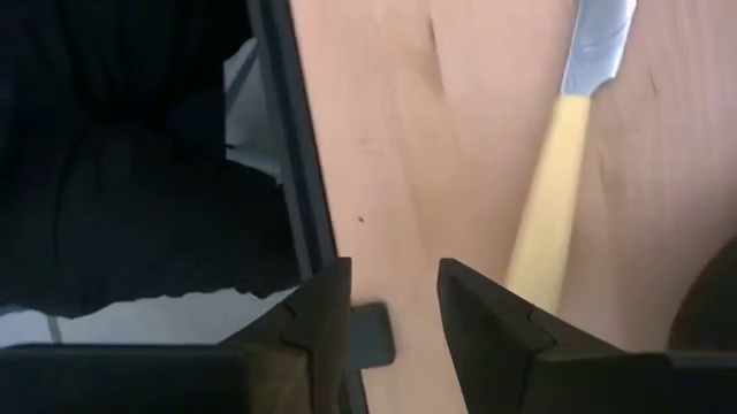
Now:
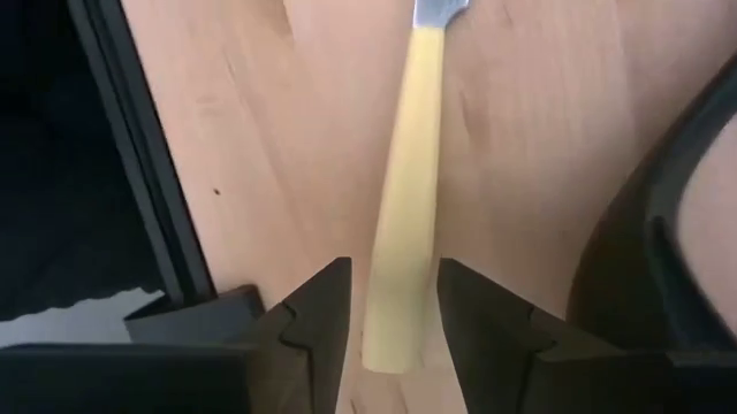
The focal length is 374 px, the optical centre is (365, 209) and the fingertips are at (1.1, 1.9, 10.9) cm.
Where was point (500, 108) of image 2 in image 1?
[638, 169]
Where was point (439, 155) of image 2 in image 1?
[577, 200]
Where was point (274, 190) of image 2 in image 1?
[411, 219]
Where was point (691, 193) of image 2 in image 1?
out of view
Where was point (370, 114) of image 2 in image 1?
[509, 164]
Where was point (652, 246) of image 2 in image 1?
out of view
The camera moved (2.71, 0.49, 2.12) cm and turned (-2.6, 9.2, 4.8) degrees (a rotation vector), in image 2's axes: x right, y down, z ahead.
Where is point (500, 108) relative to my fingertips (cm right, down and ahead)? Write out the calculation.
In image 1: (638, 169)
Lens distortion: small
With the camera's turn undone = (638, 169) rotated by (2.6, -9.2, -4.8) degrees = (552, 138)
Shift in x = 552 - 500 = 52 px
Pixels from centre = 552 - 365 = 187 px
Depth = (focal length × move right - pixels from centre × move ahead) / shift = (374 × 2.71 - 187 × 2.12) / 52 = (1013.54 - 396.44) / 52 = 617.1 / 52 = 11.9 cm
Right of the camera = (x - centre x) × depth / focal length = (500 - 365) × 11.9 / 374 = 4.3 cm
Down from the camera = (y - centre y) × depth / focal length = (108 - 209) × 11.9 / 374 = -3.2 cm
From the fingertips = (right, down, depth) - fingertips = (4.3, -3.2, 11.9) - (1.1, 1.9, 10.9) = (3.2, -5.1, 1.0) cm
Between the fingers? no
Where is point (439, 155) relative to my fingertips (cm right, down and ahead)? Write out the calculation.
In image 1: (577, 200)
Lens distortion: small
With the camera's turn undone = (577, 200) rotated by (2.6, -9.2, -4.8) degrees = (502, 170)
Shift in x = 502 - 439 = 63 px
Pixels from centre = 502 - 365 = 137 px
Depth = (focal length × move right - pixels from centre × move ahead) / shift = (374 × 2.71 - 137 × 2.12) / 63 = (1013.54 - 290.44) / 63 = 723.1 / 63 = 11.5 cm
Right of the camera = (x - centre x) × depth / focal length = (439 - 365) × 11.5 / 374 = 2.3 cm
Down from the camera = (y - centre y) × depth / focal length = (155 - 209) × 11.5 / 374 = -1.7 cm
From the fingertips = (right, down, depth) - fingertips = (2.3, -1.7, 11.5) - (1.1, 1.9, 10.9) = (1.2, -3.6, 0.6) cm
Between the fingers? no
